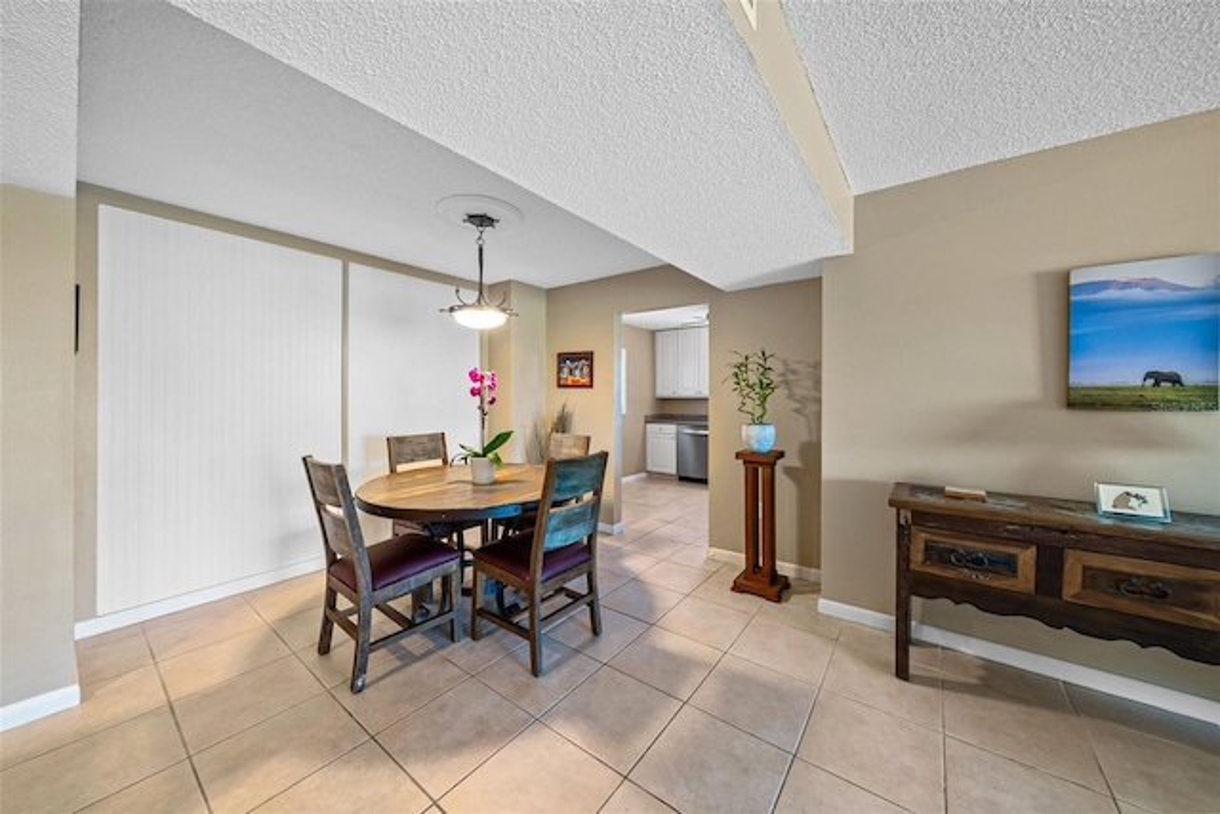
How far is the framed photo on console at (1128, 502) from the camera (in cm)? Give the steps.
Edges: (1096, 500), (1169, 505)
Physical size ≈ 27.4 cm
Apparent size = √((1169 − 1096)² + (505 − 500)²) = 73 px
Focal length ≈ 410 px
Depth = focal length × physical size ÷ apparent size = 410 × 27.4 ÷ 73 = 153.9 cm
